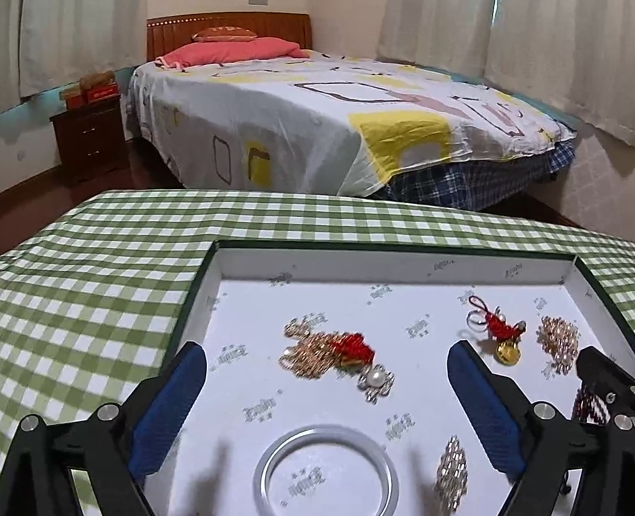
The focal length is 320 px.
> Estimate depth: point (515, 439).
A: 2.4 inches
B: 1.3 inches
A
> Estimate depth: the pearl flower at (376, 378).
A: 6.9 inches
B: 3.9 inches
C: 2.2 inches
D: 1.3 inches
A
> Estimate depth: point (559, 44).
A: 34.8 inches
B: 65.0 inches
A
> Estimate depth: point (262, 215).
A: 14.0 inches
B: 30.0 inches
A
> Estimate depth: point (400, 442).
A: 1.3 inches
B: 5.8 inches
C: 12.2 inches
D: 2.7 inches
B
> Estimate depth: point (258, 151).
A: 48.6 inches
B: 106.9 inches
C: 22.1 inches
C
